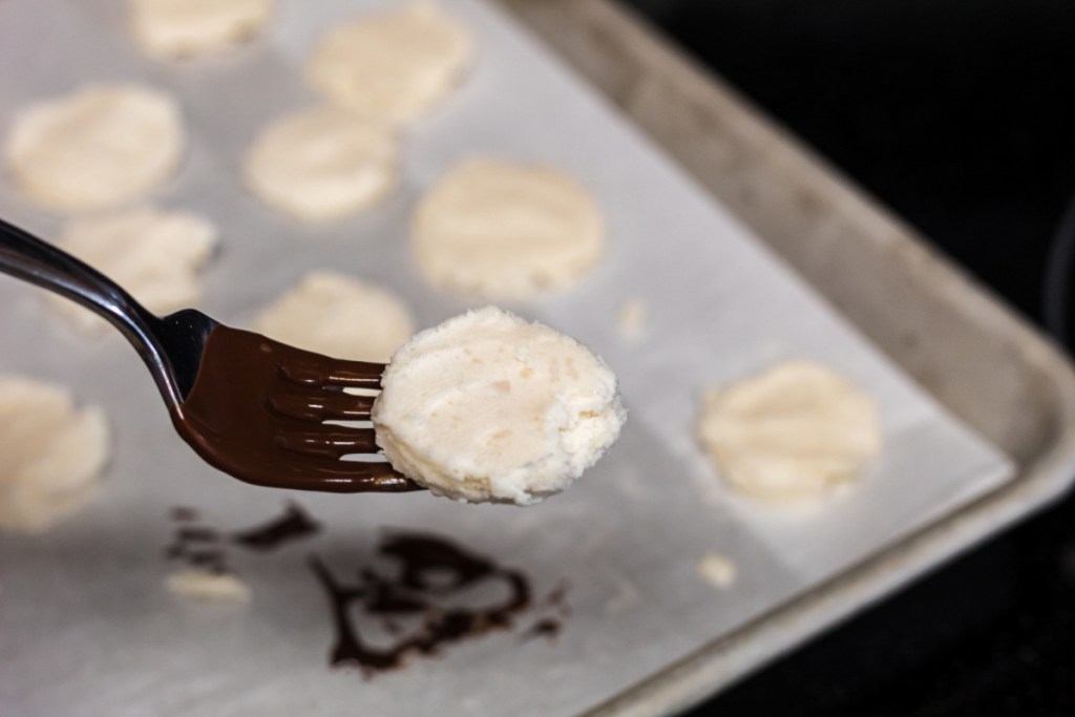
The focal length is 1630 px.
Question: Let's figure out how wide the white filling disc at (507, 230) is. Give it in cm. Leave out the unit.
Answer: 4

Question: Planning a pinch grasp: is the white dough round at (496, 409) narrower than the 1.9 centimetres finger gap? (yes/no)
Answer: no

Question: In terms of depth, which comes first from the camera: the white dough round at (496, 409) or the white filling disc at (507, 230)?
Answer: white dough round

